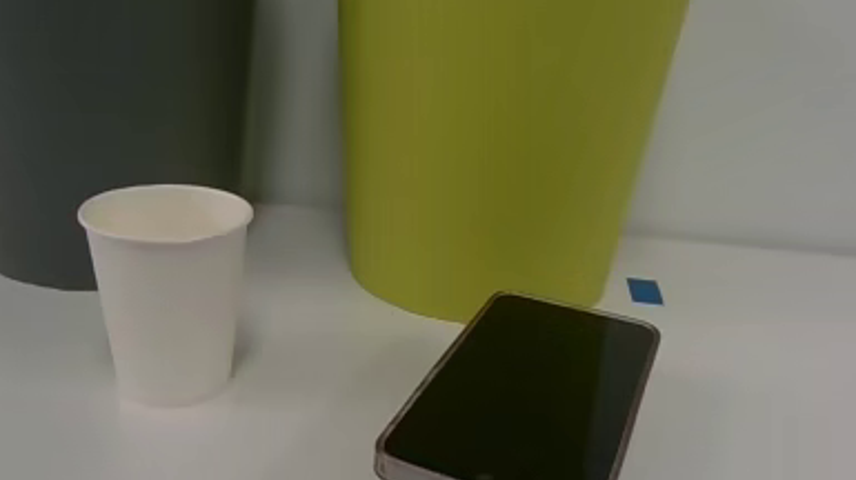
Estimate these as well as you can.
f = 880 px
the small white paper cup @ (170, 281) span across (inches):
2
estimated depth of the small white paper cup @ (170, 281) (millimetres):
350
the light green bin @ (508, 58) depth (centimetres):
40
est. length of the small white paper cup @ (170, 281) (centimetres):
10
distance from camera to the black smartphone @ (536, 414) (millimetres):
325
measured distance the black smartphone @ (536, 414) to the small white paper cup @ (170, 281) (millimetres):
153
